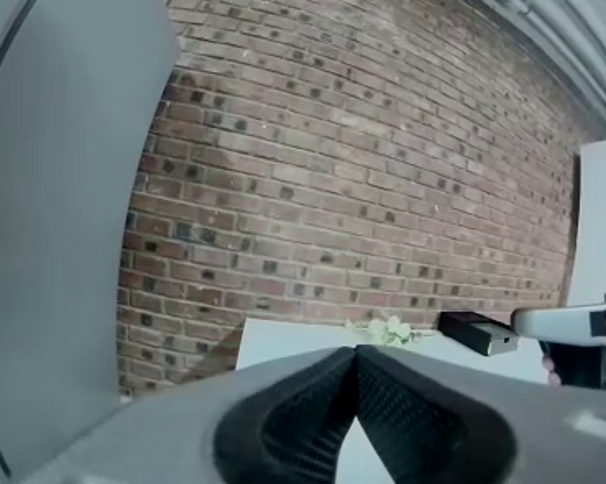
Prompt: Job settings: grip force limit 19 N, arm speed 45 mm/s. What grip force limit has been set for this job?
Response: The grip force limit is set to 19 N.

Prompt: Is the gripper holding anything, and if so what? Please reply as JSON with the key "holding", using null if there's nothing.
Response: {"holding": null}

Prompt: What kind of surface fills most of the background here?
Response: A reddish-brown brick wall

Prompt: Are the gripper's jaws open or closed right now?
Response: The gripper looks closed, with its two dark fingers meeting at the tips.

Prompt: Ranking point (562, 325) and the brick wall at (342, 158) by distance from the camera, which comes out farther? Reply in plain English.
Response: The brick wall at (342, 158) is deeper.

